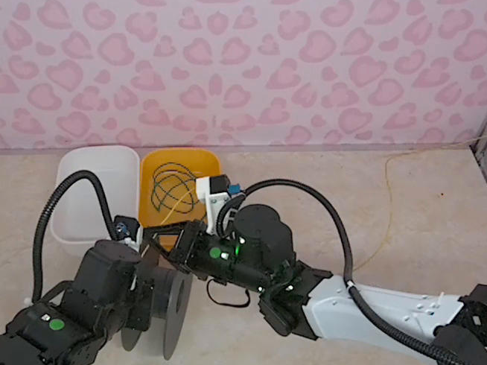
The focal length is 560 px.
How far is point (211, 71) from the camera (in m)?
1.11
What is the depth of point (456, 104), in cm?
118.3
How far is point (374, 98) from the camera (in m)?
1.18
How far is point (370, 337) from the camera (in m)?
0.60
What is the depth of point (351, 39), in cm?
106.2
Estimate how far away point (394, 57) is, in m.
1.10
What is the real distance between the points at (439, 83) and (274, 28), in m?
0.38
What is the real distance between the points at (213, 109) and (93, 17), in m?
0.32
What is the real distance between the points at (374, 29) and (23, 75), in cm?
68.4
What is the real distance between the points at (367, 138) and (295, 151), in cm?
16.8
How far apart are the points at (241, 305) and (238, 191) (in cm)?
16.0
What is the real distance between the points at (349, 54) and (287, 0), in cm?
17.4
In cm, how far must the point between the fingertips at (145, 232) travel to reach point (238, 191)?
15.0
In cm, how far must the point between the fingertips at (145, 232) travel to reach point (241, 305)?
17.6
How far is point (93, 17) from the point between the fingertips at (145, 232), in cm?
44.6
